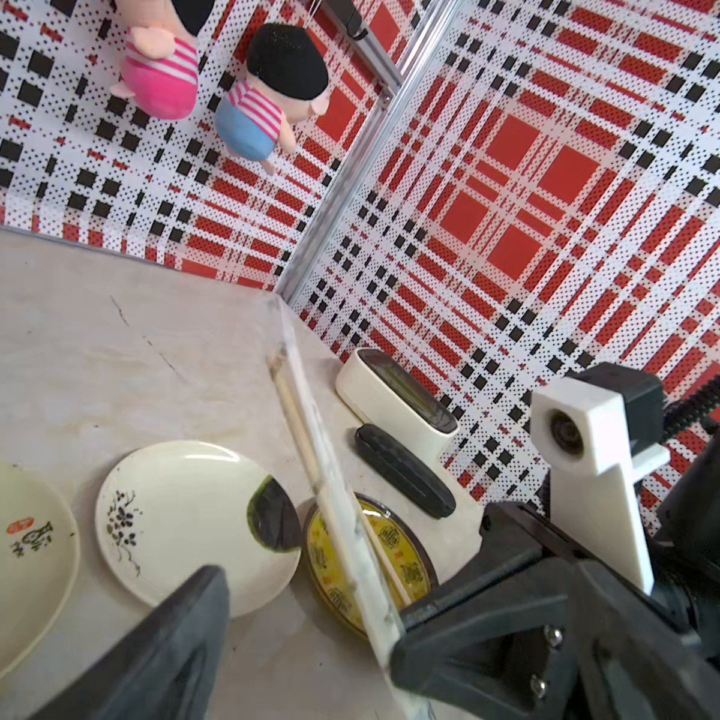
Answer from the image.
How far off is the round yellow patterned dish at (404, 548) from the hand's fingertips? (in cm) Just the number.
36.0

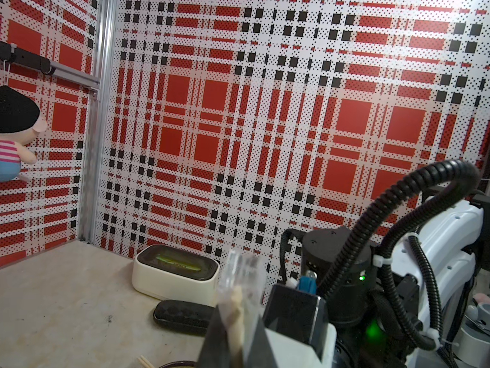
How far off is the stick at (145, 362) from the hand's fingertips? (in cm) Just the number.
37.9

